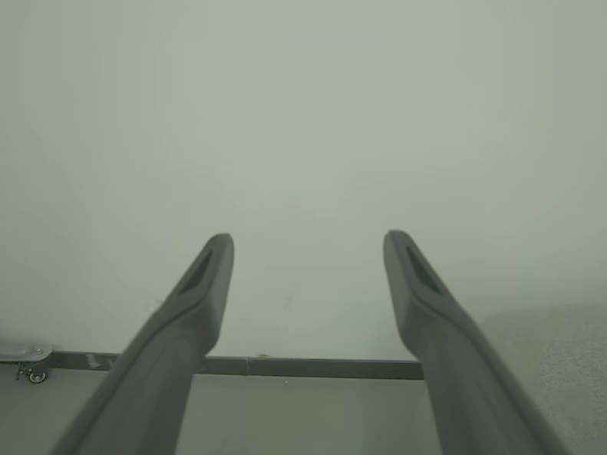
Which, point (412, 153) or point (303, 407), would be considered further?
point (303, 407)

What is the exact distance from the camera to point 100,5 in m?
0.589

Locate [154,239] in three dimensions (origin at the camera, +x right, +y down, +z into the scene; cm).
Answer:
(-29.1, 2.2, 73.0)

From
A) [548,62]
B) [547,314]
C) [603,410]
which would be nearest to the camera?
[603,410]

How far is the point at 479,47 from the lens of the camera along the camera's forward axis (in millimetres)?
556

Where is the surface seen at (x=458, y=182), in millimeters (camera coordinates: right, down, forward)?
(250, -72, 630)

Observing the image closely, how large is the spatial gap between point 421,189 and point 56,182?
26.32 inches

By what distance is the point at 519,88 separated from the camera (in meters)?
0.569

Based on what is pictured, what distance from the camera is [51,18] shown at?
0.604 meters

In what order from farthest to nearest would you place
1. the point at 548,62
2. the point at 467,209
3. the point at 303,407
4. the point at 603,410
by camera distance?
the point at 303,407, the point at 467,209, the point at 548,62, the point at 603,410

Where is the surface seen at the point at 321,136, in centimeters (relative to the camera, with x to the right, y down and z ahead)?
(2.8, -14.6, 62.7)

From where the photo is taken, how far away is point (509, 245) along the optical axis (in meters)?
0.662

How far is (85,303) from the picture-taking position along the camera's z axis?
31.82 inches

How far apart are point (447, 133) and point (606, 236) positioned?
0.326 metres

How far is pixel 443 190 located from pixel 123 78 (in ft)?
1.819

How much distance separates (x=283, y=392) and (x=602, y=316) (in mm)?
583

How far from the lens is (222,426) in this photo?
705mm

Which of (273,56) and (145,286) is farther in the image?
(145,286)

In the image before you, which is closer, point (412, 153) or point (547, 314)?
point (547, 314)

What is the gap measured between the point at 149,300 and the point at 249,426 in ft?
1.098

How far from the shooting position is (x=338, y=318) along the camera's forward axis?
0.755m

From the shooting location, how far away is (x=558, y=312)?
0.413 metres

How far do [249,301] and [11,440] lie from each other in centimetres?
54.8
